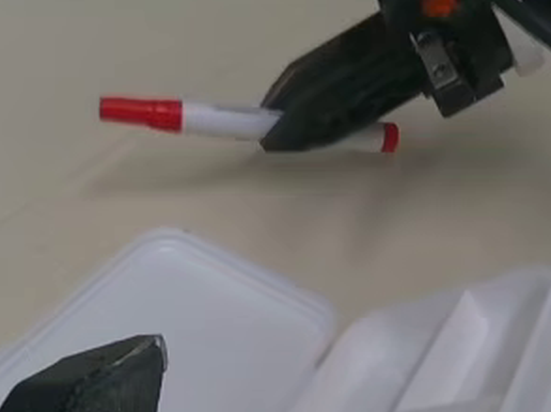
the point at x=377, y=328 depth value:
0.290 meters.
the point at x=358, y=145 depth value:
0.349 meters.
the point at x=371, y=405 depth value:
0.259 meters.
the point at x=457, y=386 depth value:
0.220 meters.
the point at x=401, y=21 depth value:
0.291 meters.
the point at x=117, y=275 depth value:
0.310 meters.
